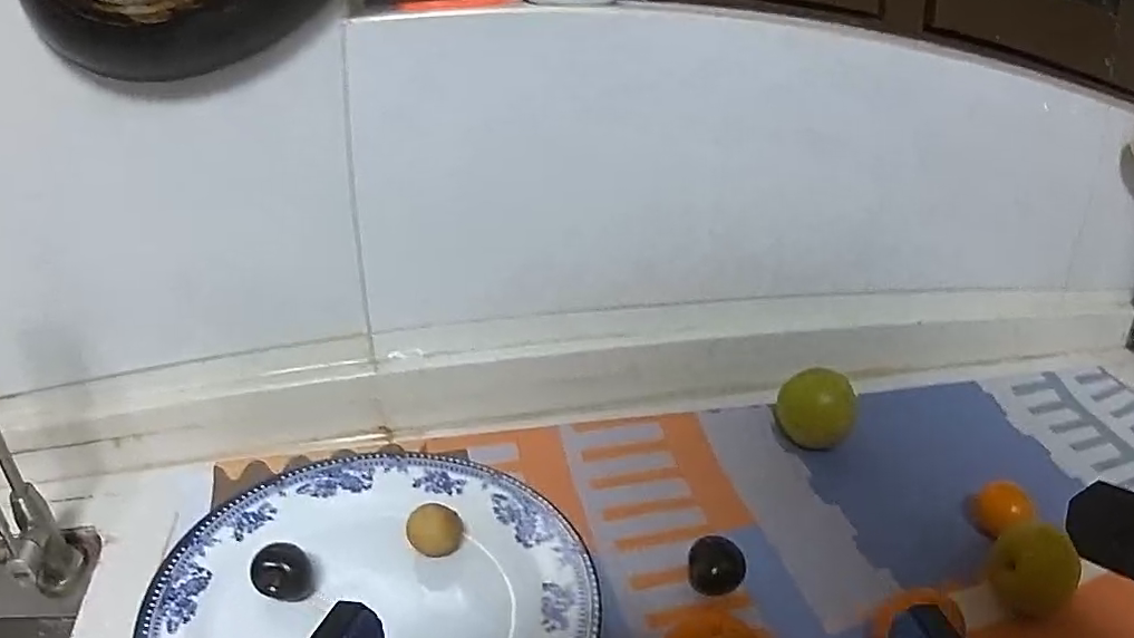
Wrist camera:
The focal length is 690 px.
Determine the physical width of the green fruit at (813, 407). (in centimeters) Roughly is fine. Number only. 5
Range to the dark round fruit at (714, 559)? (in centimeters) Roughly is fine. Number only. 30
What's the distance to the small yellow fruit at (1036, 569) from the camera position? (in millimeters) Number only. 279
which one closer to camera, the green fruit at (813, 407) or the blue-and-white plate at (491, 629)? blue-and-white plate
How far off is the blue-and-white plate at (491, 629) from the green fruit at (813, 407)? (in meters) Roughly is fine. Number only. 0.22
